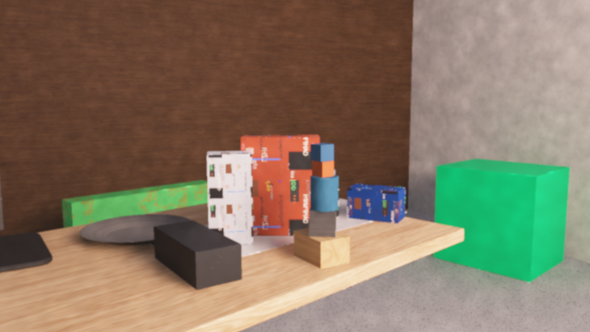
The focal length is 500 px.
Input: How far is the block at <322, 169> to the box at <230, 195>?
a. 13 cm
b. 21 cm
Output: b
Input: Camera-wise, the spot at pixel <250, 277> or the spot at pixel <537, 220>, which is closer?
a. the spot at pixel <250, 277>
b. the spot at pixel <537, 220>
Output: a
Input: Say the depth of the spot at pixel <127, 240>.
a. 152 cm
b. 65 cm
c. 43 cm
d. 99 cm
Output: d
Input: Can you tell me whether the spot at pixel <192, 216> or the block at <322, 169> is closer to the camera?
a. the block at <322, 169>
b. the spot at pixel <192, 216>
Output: a
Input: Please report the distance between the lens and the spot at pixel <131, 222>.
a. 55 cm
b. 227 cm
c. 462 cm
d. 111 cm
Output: d
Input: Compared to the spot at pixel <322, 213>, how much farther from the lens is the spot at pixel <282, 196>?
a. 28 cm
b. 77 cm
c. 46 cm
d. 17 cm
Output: d
